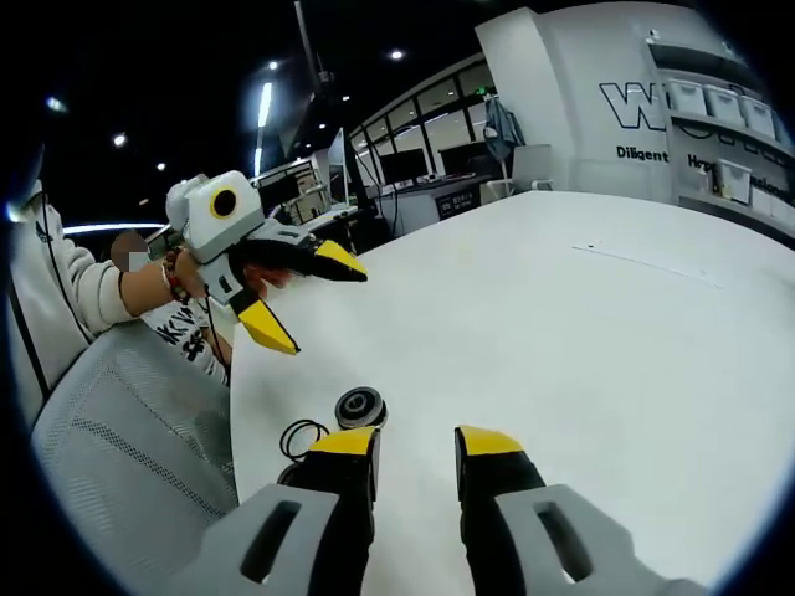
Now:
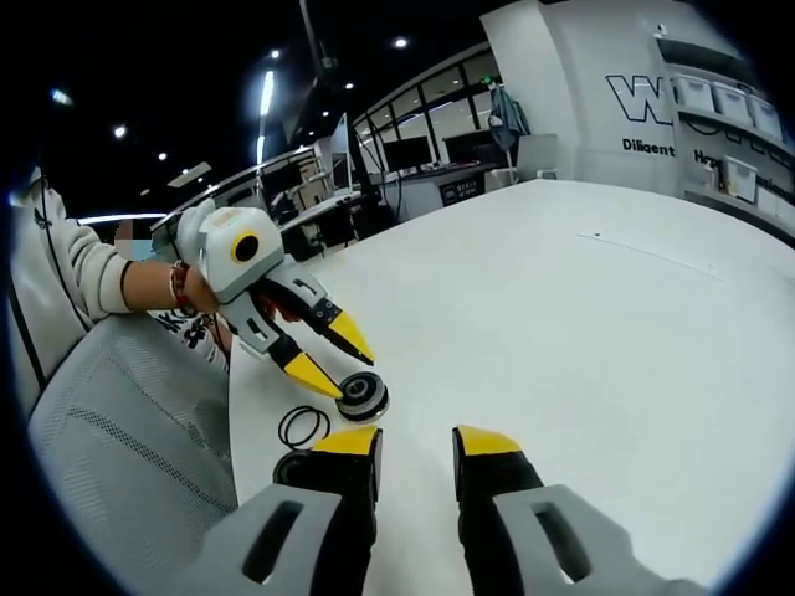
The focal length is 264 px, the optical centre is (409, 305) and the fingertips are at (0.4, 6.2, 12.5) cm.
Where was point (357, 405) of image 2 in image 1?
[356, 419]
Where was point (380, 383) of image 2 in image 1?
[379, 397]
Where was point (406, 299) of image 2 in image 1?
[403, 314]
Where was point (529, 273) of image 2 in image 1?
[524, 287]
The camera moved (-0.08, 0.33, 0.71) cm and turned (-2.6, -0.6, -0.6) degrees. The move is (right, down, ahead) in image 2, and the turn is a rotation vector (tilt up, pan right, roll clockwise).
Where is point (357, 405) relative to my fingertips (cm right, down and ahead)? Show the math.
Same point in image 1: (356, 419)
Lens distortion: small
With the camera's turn undone = (356, 419) rotated by (2.6, 0.6, 0.6) degrees = (359, 404)
Disparity in x = 359 − 357 = 2 px, too small to triangulate
Depth ≈ 18.4 cm
Right of the camera ≈ -3.9 cm
Down from the camera ≈ 7.4 cm
Offset = (right, down, depth) − fingertips = (-3.9, 7.4, 18.4) − (0.4, 6.2, 12.5) = (-4.3, 1.2, 5.9) cm
Would closing now pinch that exact spot? no
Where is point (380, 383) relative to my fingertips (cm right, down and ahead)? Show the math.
Same point in image 1: (379, 397)
Lens distortion: small
With the camera's turn undone = (379, 397) rotated by (2.6, 0.6, 0.6) degrees = (381, 383)
Disparity in x = 381 − 380 = 1 px, too small to triangulate
Depth ≈ 19.8 cm
Right of the camera ≈ -2.3 cm
Down from the camera ≈ 6.0 cm
Offset = (right, down, depth) − fingertips = (-2.3, 6.0, 19.8) − (0.4, 6.2, 12.5) = (-2.7, -0.2, 7.3) cm
Would closing now pinch that exact spot? no
